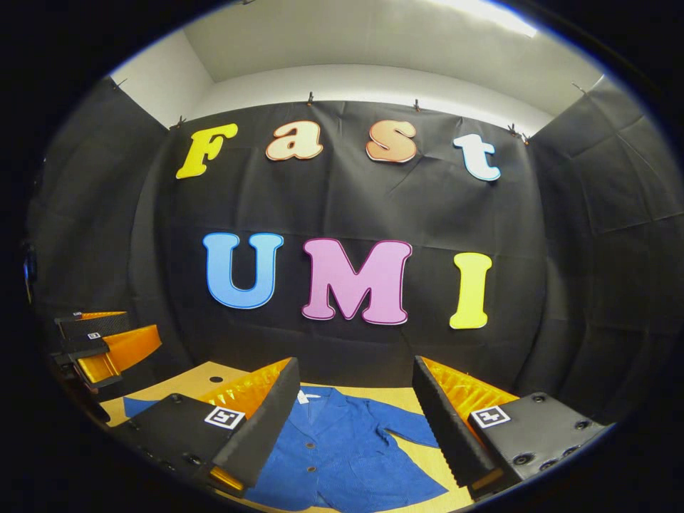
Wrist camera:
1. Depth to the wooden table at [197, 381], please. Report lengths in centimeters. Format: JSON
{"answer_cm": 59.8}
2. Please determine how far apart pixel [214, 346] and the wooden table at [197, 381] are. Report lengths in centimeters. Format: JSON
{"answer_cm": 22.0}
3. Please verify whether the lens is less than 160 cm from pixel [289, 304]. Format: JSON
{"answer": true}
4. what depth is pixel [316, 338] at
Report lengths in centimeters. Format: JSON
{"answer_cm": 76.5}
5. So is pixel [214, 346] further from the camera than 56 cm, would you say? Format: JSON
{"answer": true}
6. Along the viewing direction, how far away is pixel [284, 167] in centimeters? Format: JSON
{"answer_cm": 83.1}
